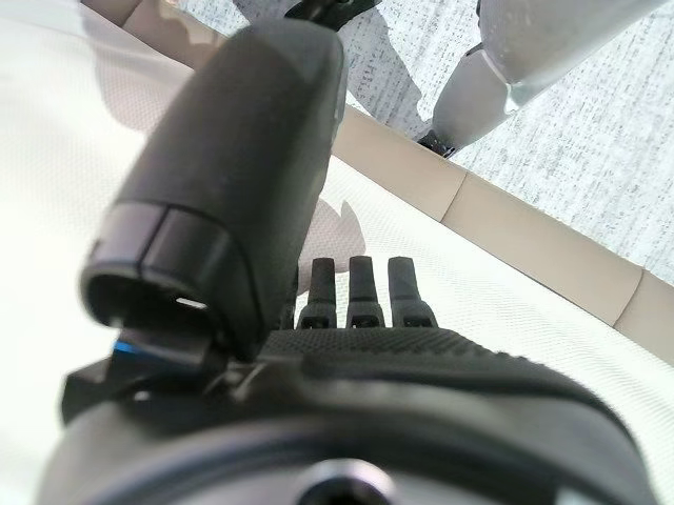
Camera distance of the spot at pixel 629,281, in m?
~0.354m

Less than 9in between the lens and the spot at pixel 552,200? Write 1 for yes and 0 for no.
0

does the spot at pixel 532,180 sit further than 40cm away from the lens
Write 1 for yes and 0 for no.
1

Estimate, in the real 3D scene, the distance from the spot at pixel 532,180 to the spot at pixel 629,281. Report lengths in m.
~0.275m

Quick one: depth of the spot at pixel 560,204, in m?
~0.573m

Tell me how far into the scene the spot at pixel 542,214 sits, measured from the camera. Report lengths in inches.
~14.2in

